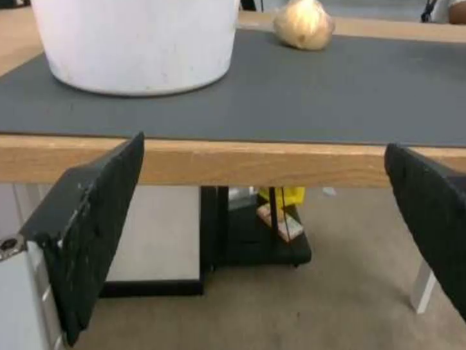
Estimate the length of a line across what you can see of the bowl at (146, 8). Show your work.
Actual size ≈ 19.1 cm
Edge pixels: (32, 8), (239, 8)
Size in pixels = 239 − 32 = 207 px
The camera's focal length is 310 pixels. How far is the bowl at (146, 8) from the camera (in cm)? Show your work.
Depth = focal length × actual size ÷ size in pixels = 310 × 19.1 ÷ 207 = 28.6 cm
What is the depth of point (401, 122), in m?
0.300
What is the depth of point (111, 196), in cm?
10.7
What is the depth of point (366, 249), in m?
1.371
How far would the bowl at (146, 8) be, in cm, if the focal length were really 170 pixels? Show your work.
Depth = focal length × actual size ÷ size in pixels = 170 × 19.1 ÷ 207 = 15.7 cm
